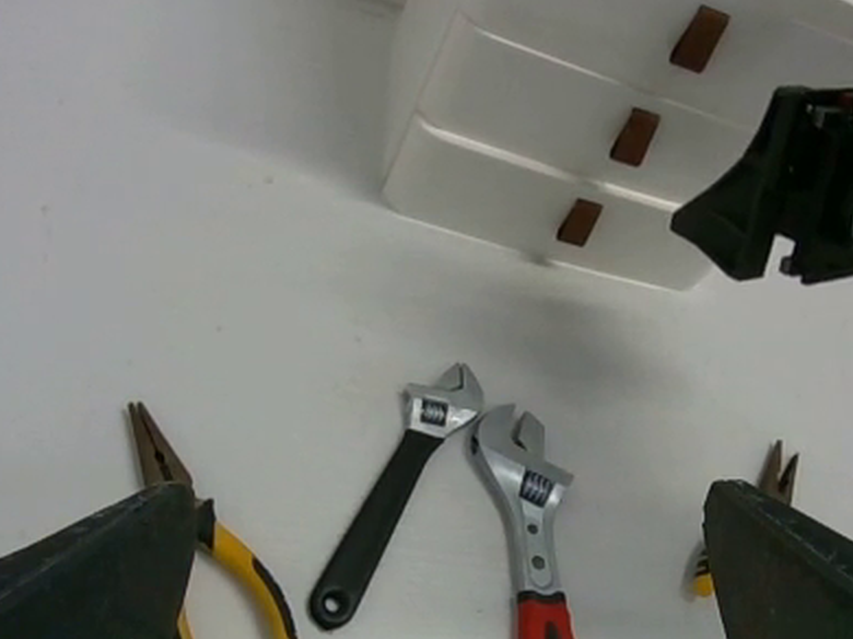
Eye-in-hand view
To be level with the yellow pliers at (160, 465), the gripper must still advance 167 mm.
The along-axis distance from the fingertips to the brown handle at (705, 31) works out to 395 mm.
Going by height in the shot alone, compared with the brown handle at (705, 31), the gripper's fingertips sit lower.
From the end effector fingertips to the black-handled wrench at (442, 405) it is 364 mm.
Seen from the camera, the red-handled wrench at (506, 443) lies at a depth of 514 mm.
